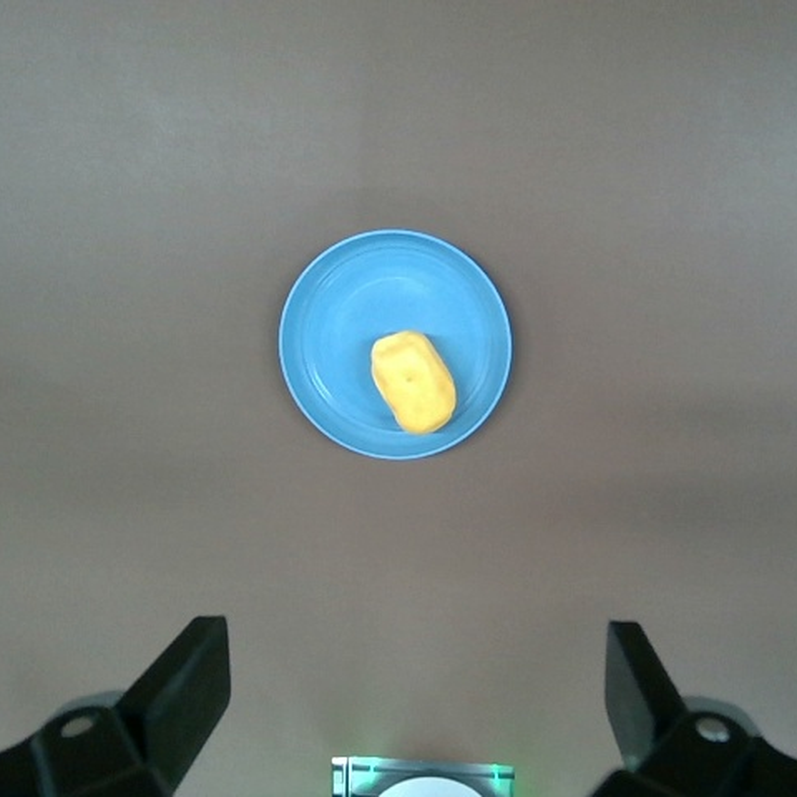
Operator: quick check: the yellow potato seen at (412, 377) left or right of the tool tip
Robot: Left, I think.
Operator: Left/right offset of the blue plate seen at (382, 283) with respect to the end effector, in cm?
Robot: It's 5.7 centimetres left.
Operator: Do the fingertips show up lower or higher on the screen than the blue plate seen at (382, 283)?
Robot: The fingertips are lower in the frame.
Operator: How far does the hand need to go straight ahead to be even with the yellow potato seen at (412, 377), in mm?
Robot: About 372 millimetres.
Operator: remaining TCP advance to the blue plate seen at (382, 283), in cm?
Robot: Around 40.8 centimetres forward.
